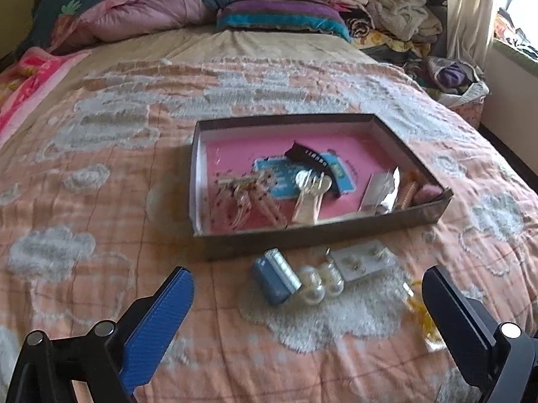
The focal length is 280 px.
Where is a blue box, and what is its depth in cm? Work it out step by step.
Pixel: (273, 281)
Edges: (260, 257), (289, 297)
Apparent span = sqrt((289 - 260)**2 + (297 - 257)**2) = 49 px
True span ~ 4.3 cm
Distance = focal length * true span / apparent span = 280 * 4.3 / 49 = 24.6 cm
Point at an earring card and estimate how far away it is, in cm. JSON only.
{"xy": [364, 261], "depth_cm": 28.8}
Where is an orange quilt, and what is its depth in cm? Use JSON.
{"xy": [76, 222], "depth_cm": 26.3}
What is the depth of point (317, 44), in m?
1.011
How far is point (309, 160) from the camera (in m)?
0.377
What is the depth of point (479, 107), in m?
1.369
